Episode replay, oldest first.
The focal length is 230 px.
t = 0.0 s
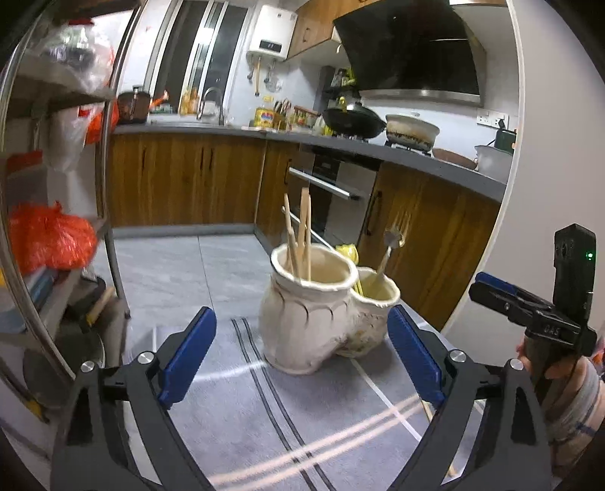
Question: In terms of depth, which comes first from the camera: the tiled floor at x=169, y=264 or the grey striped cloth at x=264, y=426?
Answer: the grey striped cloth

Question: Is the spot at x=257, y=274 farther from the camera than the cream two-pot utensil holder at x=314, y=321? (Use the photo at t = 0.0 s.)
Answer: yes

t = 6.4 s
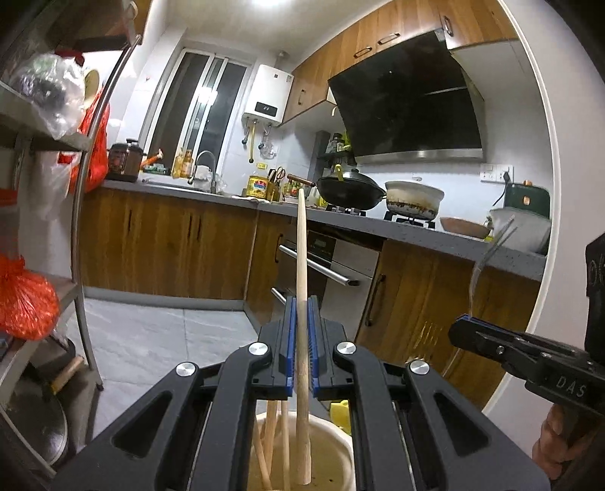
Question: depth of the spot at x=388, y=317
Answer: approximately 549 mm

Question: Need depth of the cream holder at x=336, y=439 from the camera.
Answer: approximately 109 mm

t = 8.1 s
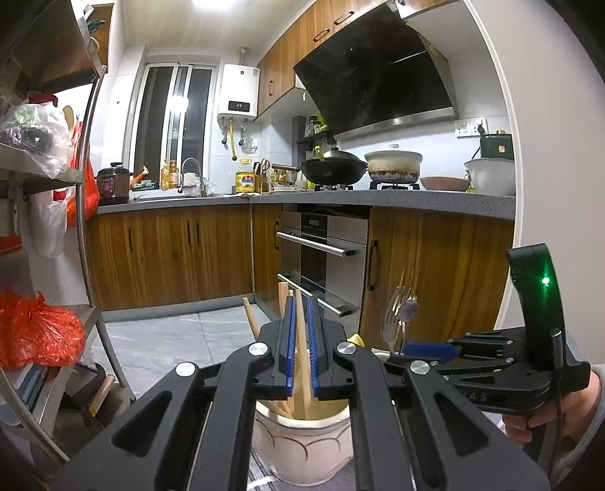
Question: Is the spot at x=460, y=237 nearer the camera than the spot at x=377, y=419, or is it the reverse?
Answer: the spot at x=377, y=419

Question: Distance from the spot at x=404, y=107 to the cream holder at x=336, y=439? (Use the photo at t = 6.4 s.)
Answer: approximately 1272 mm

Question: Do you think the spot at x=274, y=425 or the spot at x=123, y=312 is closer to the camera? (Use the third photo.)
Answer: the spot at x=274, y=425

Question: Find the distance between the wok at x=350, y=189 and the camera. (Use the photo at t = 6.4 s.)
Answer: approximately 1047 mm

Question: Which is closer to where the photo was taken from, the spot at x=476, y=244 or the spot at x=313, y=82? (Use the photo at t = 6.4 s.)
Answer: the spot at x=476, y=244

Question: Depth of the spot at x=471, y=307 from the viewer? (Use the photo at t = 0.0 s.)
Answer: approximately 340 mm

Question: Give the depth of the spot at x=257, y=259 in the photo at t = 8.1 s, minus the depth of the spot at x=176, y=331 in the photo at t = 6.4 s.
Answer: 396 mm

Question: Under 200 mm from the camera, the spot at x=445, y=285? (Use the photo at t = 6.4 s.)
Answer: no

